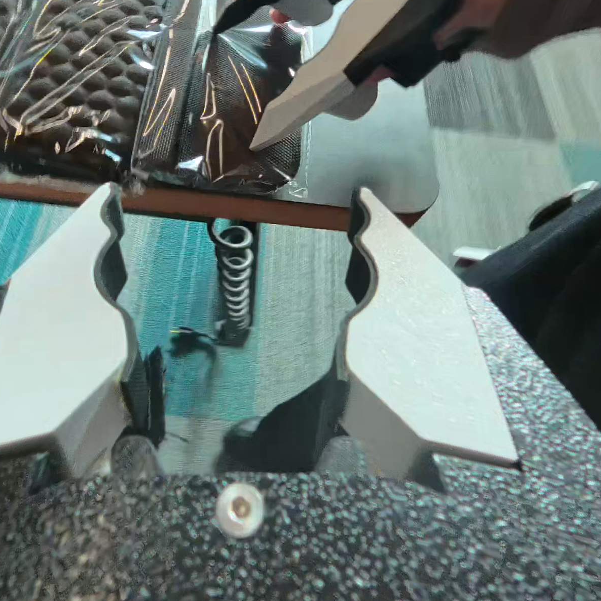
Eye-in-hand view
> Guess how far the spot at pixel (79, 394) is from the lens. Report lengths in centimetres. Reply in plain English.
The distance between the camera and the spot at pixel (79, 394) comes out to 6.6 cm.
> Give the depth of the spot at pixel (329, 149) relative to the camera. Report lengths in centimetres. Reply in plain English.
The distance between the camera and the spot at pixel (329, 149) comes out to 25.7 cm.
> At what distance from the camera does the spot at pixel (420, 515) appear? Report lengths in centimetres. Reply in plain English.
The spot at pixel (420, 515) has a depth from the camera of 5.8 cm.
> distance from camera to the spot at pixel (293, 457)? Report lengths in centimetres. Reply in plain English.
Seen from the camera, the spot at pixel (293, 457) lies at a depth of 71.1 cm.
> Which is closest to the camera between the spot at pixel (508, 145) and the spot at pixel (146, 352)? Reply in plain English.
In the depth comparison of the spot at pixel (508, 145) and the spot at pixel (146, 352), the closer one is the spot at pixel (146, 352).
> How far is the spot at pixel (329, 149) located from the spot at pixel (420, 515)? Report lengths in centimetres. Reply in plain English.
The distance separating the spot at pixel (329, 149) and the spot at pixel (420, 515) is roughly 23.6 cm.
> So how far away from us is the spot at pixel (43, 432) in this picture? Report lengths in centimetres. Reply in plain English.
Measured from the camera, the spot at pixel (43, 432) is 6.1 cm away.
